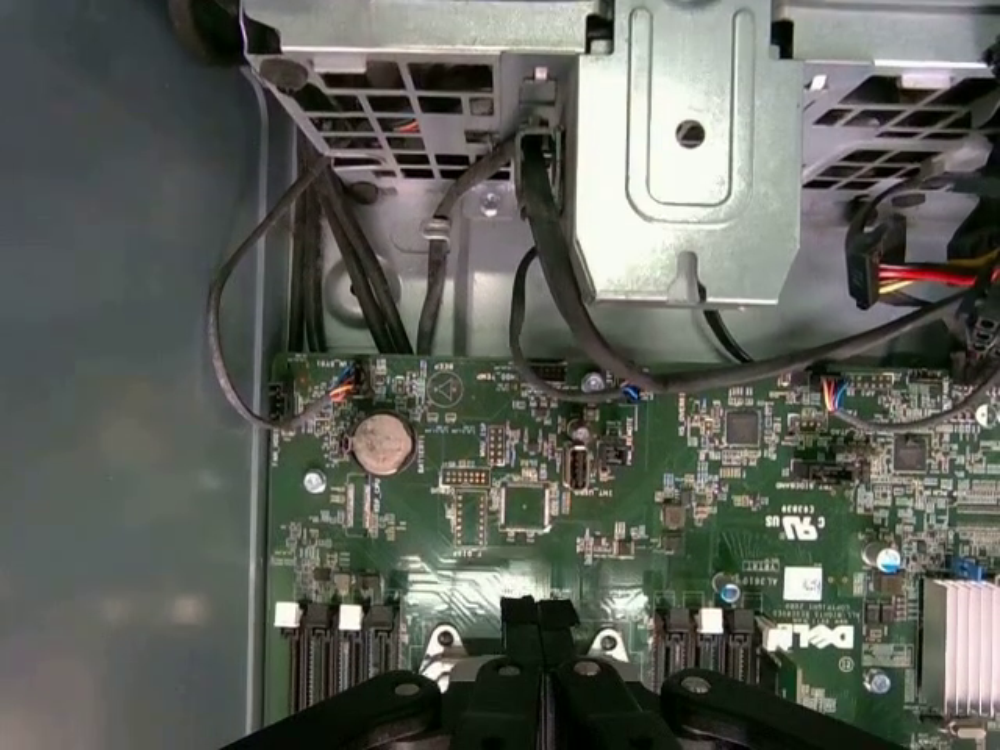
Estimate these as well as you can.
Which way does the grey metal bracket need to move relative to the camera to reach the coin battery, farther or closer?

Farther.

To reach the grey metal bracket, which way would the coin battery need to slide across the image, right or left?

Right.

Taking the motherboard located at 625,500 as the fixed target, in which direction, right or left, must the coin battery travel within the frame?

Right.

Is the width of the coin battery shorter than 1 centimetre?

No.

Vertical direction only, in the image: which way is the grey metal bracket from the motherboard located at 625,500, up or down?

Up.

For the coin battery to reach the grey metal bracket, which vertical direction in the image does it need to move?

Up.

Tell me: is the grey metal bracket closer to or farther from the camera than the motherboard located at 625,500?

Closer.

